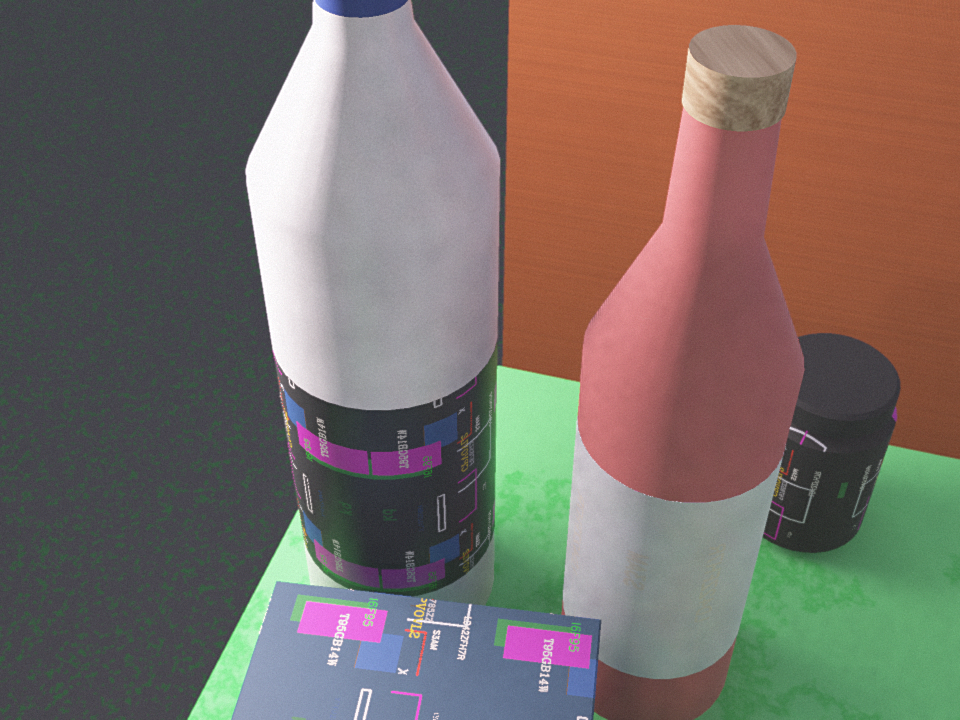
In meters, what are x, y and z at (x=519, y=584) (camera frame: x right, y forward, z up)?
(0.019, 0.572, -0.107)

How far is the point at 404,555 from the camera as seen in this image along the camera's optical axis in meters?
0.498

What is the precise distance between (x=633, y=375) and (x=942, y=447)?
0.722m

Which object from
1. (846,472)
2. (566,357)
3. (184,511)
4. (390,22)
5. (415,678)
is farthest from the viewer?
(184,511)

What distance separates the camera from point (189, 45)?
2651 millimetres

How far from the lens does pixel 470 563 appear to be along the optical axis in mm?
525

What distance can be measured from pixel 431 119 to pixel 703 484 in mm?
152

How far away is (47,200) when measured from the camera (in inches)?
87.55

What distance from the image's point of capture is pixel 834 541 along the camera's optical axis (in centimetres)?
57.5

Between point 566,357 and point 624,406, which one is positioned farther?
point 566,357

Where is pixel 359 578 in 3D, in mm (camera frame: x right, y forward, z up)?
(-51, 512, -93)

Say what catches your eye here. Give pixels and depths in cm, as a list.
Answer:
- jar [833,444]: 53.0 cm

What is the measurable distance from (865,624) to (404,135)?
330mm

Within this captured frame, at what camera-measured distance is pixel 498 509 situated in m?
0.606

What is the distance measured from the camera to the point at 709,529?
0.425m

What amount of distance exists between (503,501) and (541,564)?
0.043 meters

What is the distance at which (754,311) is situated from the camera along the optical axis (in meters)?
0.379

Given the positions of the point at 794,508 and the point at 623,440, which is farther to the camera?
the point at 794,508
